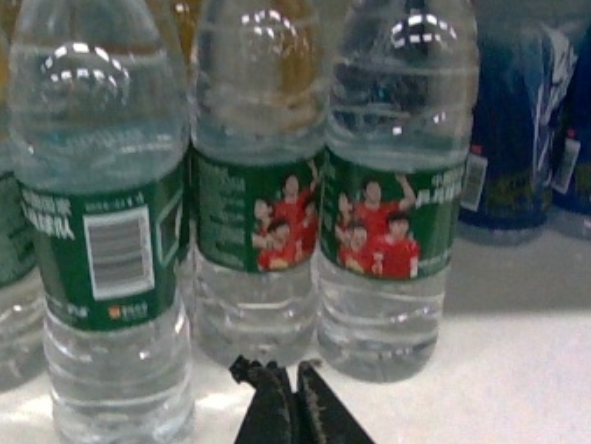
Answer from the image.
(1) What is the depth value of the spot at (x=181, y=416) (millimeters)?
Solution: Roughly 293 millimeters
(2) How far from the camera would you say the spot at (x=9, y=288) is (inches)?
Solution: Roughly 12.1 inches
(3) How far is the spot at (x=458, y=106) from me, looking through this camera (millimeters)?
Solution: Roughly 300 millimeters
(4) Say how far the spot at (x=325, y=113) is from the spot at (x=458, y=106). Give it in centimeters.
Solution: Roughly 5.5 centimeters
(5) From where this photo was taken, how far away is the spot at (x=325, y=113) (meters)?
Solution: Roughly 0.306 meters
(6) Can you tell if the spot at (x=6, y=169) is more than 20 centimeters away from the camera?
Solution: Yes
